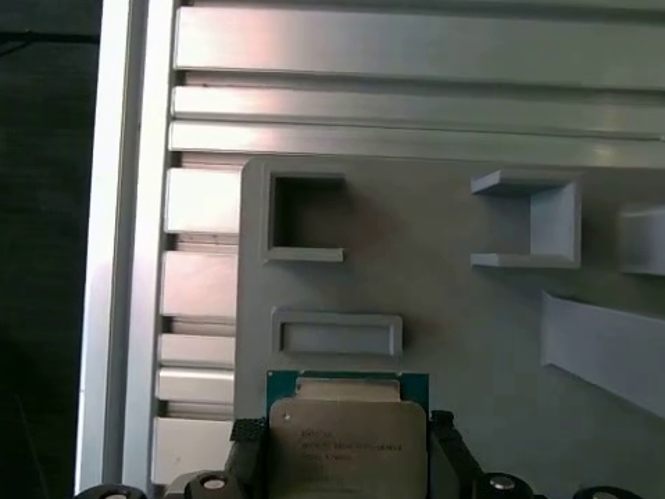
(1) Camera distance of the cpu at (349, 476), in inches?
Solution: around 5.9 in
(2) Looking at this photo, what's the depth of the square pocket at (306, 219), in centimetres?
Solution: around 25.6 cm
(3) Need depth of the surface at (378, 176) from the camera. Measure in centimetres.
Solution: around 25.8 cm
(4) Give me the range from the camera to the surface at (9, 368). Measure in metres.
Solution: around 1.107 m
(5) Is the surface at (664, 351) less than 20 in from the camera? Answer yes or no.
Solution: yes
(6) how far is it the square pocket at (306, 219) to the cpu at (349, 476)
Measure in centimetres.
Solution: around 13.1 cm
